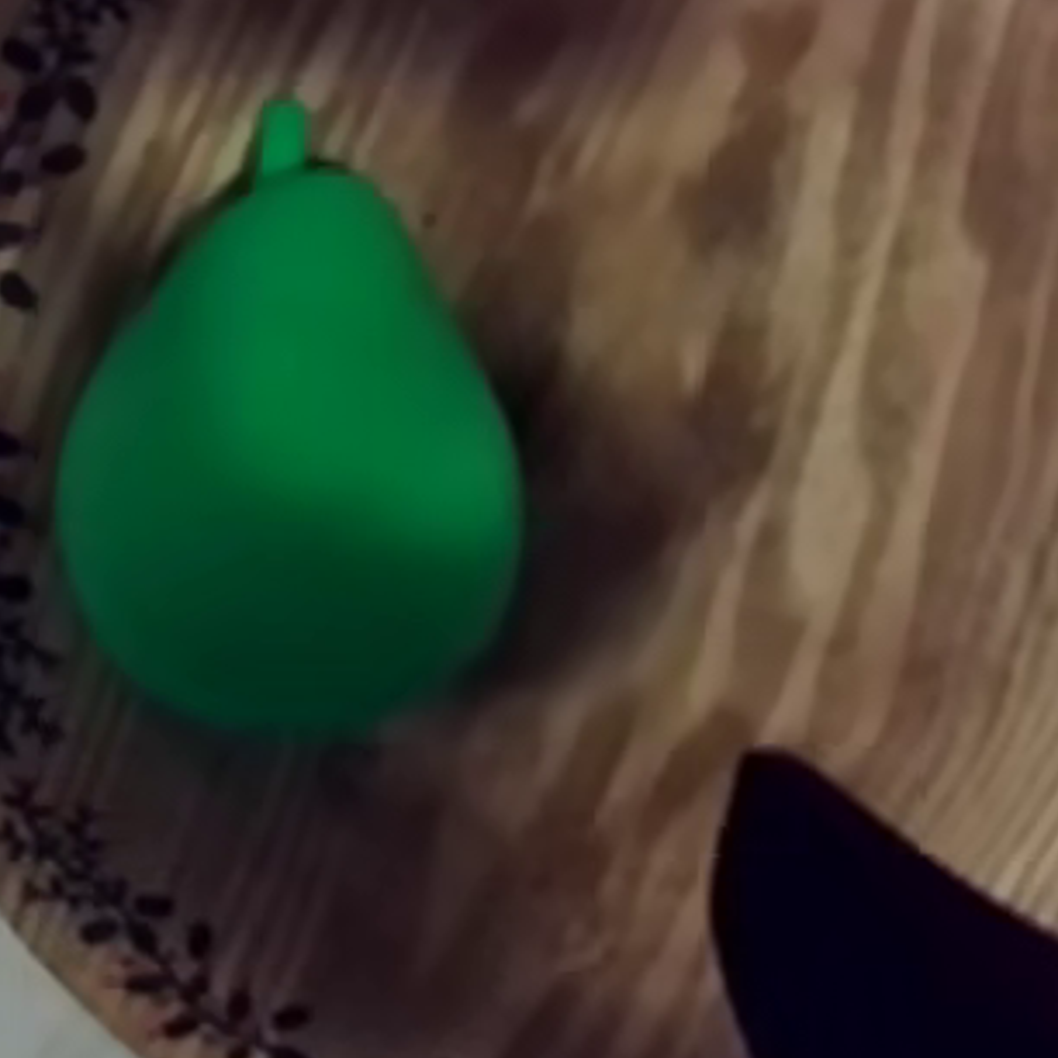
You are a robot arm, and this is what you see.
Tell me if the pear is wider than 1 inch. True or false? -> True
Length of the straight line joining the board seen at (949, 413) and the pear seen at (288, 461)? [inches] Roughly is fine. Leave out the unit. -> 5
Tell me which of the board and the pear is more distant from the lens. -> board
